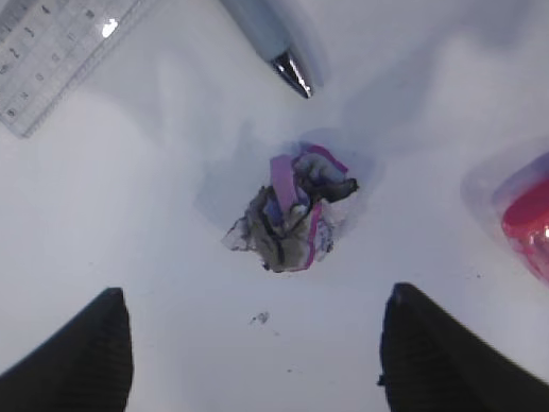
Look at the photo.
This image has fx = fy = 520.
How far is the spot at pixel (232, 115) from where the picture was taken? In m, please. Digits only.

0.170

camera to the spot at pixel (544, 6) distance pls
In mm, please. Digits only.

145

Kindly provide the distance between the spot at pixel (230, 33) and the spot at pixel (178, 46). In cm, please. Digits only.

1.7

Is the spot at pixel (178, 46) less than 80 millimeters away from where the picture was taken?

no

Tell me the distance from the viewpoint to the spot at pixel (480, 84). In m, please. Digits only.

0.157

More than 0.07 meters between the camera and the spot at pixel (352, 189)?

yes

